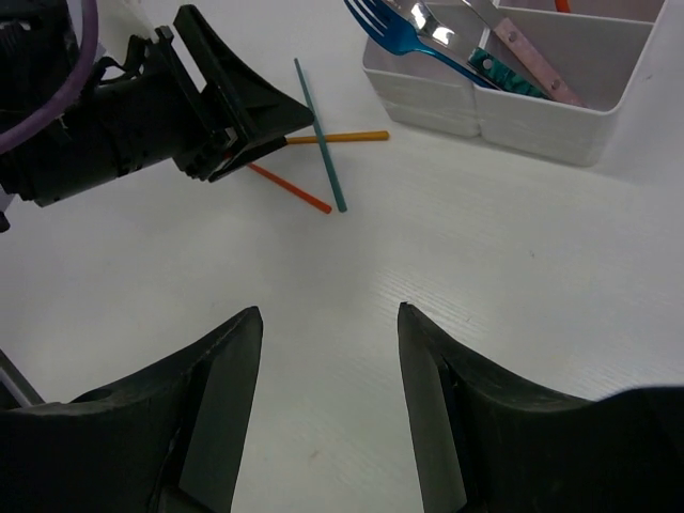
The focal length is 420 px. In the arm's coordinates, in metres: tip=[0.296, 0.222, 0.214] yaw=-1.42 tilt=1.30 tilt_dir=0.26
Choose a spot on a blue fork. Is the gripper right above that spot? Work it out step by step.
Blue fork: at (394, 28)
Going straight down, the gripper lands at: (436, 377)
Offset right in the image ~ 0.020 m (measured in the arm's xy plane; from this camera angle, the point appears left of the landing spot)
Offset up in the image ~ 0.200 m
Image right, in the arm's axes = (cos(yaw), sin(yaw)) = (cos(-1.42), sin(-1.42)) = (0.150, -0.989)
Image up, in the arm's axes = (-sin(yaw), cos(yaw)) = (0.989, 0.150)
Move = offset right * image right + offset up * image up = 0.020 * (0.150, -0.989) + 0.200 * (0.989, 0.150) = (0.201, 0.010) m
New position = tip + move = (0.296, 0.222) + (0.201, 0.010) = (0.497, 0.232) m
Length of the move = sqrt(0.201**2 + 0.010**2) = 0.201 m
Lined up (within 0.02 m)? 0.201 >= 0.02, so no
